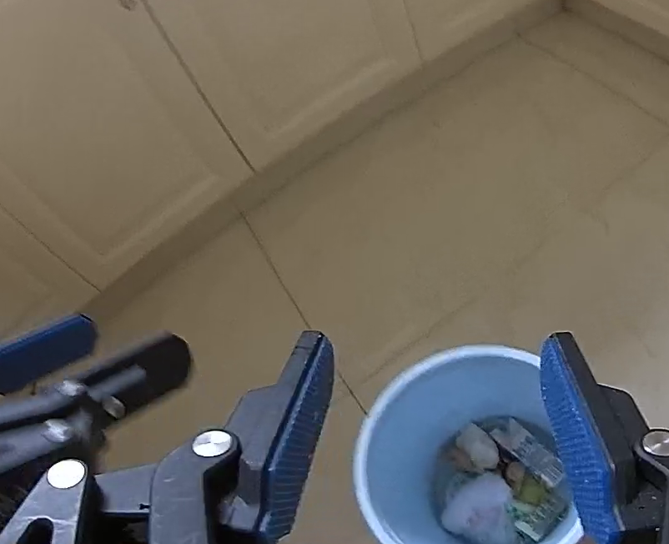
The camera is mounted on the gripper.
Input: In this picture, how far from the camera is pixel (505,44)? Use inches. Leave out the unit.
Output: 40.5
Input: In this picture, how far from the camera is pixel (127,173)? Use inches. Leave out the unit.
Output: 33.3
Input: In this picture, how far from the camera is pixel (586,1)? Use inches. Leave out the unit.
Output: 37.2
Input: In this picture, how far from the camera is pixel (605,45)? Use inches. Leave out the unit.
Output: 36.5
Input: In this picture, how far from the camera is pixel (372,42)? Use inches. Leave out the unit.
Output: 35.3
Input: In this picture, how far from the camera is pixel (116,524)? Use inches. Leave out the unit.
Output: 3.1
